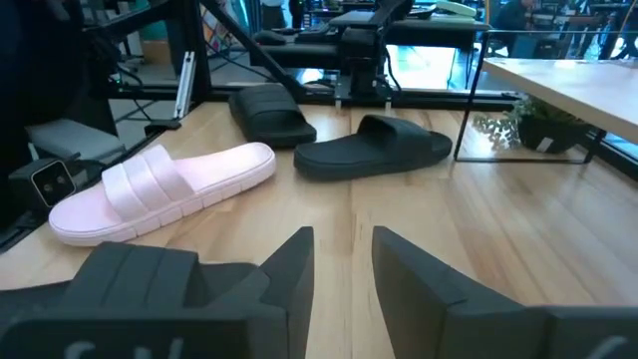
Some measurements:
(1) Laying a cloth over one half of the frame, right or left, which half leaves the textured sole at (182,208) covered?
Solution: Left.
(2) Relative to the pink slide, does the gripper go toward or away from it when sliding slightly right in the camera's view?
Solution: Away from.
